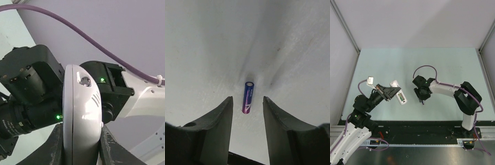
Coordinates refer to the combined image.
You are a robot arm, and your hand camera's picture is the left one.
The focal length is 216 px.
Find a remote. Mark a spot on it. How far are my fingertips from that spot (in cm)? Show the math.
Where the fingertips would meet: pixel (83, 123), depth ≈ 14.9 cm
Remote: pixel (82, 113), depth ≈ 10.2 cm
Ahead = object depth − fingertip depth = 10.2 − 14.9 = -4.7 cm
Right of the fingertips ≈ 0.0 cm
Down from the fingertips ≈ -1.1 cm
Total distance = √(ahead² + right² + down²) = √((-4.7)² + 0.0² + (-1.1)²) = 4.8 cm
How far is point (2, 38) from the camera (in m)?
0.694
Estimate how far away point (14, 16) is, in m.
0.847
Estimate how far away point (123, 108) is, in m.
0.311
